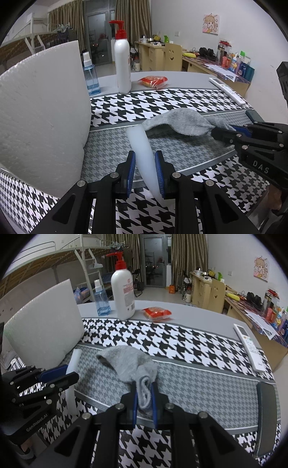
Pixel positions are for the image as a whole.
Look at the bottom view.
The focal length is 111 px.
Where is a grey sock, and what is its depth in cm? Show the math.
Location: (129, 361)
Edge pixels: (125, 383), (152, 360)
Span in pixels = √((152 - 125)² + (383 - 360)²) = 35 px
Actual span ≈ 5.5 cm
Depth = focal length × actual span / span in pixels = 111 × 5.5 / 35 = 17.4 cm
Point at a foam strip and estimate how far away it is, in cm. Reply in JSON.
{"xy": [73, 360], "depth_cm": 15.2}
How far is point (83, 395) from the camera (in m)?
0.158
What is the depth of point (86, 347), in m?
0.236
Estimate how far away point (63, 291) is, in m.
0.152
